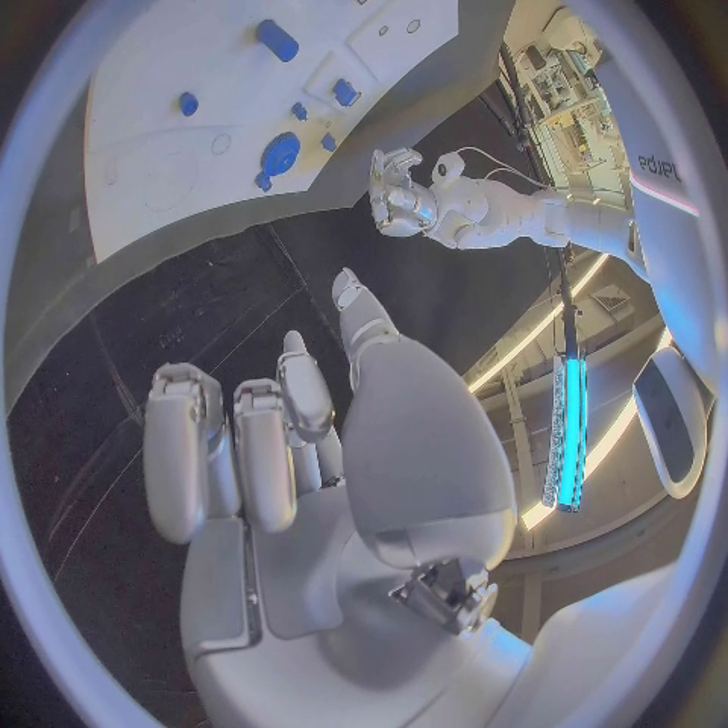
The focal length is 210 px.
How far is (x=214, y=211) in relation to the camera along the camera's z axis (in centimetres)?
22.6

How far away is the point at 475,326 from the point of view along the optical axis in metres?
1.143

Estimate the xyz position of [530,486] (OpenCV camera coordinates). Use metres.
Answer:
(1.862, 1.058, 1.573)

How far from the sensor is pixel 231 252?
724mm

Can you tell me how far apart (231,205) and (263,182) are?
6.0cm

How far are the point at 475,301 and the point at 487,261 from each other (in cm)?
20.1

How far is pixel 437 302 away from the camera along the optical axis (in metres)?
1.088

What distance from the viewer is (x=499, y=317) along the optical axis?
3.653ft

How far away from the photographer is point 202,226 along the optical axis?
0.230 m

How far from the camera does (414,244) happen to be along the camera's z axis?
3.124 ft

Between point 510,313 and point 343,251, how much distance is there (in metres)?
1.091

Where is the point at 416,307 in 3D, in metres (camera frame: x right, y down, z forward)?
(0.335, -0.253, 1.106)

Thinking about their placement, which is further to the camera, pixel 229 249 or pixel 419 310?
pixel 419 310

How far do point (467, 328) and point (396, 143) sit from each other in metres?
0.959

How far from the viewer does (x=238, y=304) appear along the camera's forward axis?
761 millimetres

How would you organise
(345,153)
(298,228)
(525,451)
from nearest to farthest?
(345,153), (298,228), (525,451)

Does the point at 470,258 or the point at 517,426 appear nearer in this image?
the point at 470,258

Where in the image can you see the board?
[167,150]
